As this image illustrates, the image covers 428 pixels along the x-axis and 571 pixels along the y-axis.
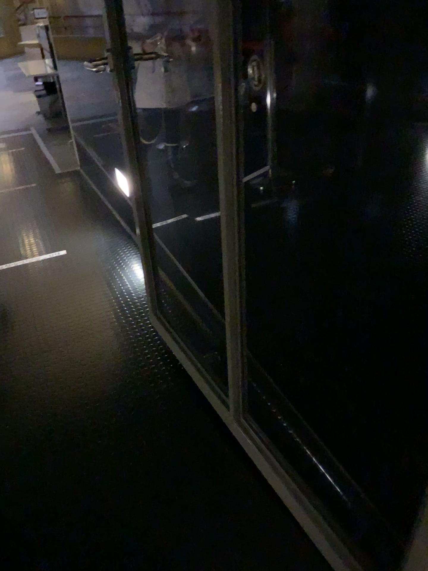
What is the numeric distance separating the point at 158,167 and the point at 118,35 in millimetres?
412

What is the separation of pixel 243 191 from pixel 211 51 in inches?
11.5

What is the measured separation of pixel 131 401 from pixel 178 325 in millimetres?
332

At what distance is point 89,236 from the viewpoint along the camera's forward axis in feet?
10.3

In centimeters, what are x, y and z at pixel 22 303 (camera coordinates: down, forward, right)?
(12, 245, -99)

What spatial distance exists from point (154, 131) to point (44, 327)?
1241 mm

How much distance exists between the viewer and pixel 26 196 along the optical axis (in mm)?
3951

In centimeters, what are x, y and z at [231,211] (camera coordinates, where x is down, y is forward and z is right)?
(-15, 109, 4)

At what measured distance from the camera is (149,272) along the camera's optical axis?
1.94m

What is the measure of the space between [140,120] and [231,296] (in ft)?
1.98

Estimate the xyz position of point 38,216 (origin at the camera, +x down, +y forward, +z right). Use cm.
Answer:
(-47, 354, -131)

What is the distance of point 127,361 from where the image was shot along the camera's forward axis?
1964 millimetres

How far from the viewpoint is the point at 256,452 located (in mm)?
1418

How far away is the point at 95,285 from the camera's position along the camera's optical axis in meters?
2.56

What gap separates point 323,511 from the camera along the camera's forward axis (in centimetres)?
121

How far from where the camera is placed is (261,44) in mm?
903

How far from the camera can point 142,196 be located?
1.63 metres
